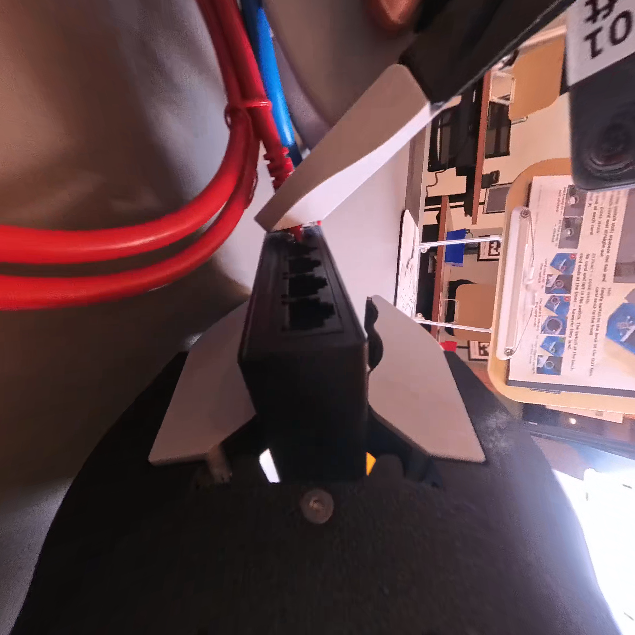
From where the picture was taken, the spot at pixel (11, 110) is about 6.4 centimetres away.
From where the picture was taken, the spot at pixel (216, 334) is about 9.9 centimetres away.
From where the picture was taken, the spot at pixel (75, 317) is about 7.8 centimetres away.
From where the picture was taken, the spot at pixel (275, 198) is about 8.3 centimetres away.
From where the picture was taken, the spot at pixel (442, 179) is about 359.4 centimetres away.
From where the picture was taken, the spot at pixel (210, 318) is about 12.0 centimetres away.
